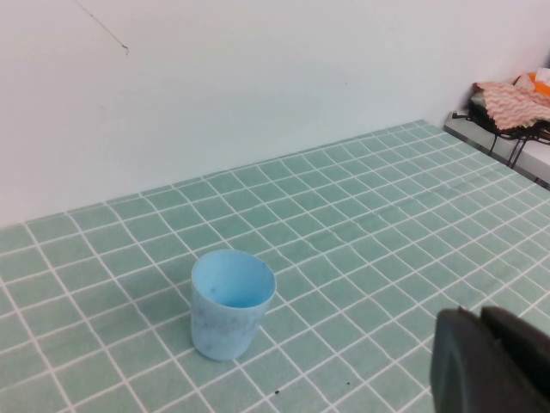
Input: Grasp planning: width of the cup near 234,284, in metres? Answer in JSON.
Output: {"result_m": 0.071}
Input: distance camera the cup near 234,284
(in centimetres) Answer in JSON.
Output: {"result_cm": 50.9}
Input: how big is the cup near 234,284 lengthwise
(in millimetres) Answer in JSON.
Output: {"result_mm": 102}
